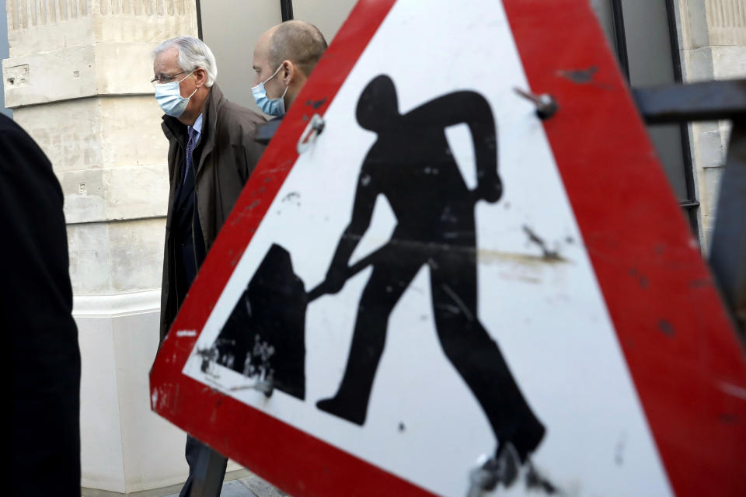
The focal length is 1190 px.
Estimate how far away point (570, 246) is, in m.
2.40
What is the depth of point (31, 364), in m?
2.75
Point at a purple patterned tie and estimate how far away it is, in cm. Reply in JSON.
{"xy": [190, 148], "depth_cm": 445.6}
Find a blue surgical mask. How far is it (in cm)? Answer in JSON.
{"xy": [267, 101], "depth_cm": 427.5}
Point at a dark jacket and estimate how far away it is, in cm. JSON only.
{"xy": [211, 178], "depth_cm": 426.5}
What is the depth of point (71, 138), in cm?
548.0
